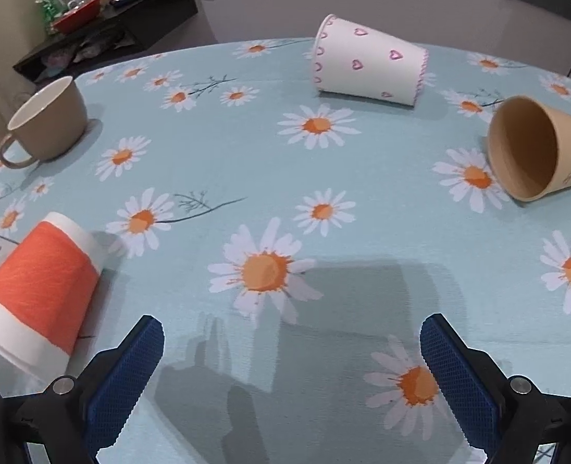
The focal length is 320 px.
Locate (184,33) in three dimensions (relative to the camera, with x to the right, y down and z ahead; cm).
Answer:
(-35.0, -68.7, 91.5)

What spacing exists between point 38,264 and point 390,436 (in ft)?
0.656

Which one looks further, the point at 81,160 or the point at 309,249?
the point at 81,160

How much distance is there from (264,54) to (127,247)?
0.290 meters

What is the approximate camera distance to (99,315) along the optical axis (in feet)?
0.580

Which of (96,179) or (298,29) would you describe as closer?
(96,179)

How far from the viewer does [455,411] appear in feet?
0.247

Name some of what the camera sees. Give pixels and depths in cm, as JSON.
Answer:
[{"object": "brown cup", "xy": [544, 150], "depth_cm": 18.2}, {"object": "heart-print cup", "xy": [367, 62], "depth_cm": 22.3}]

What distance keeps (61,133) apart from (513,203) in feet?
1.412

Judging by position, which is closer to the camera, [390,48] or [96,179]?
[390,48]

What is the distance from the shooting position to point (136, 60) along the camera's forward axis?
0.449 metres

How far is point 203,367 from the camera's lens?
0.152 meters

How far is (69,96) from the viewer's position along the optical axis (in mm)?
272

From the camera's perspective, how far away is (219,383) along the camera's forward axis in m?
0.146

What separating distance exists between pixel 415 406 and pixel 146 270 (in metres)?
0.174

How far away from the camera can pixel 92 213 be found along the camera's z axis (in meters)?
0.233

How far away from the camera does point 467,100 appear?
0.254 metres

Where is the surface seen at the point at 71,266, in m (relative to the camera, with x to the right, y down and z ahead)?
(-0.121, 0.020, 0.152)
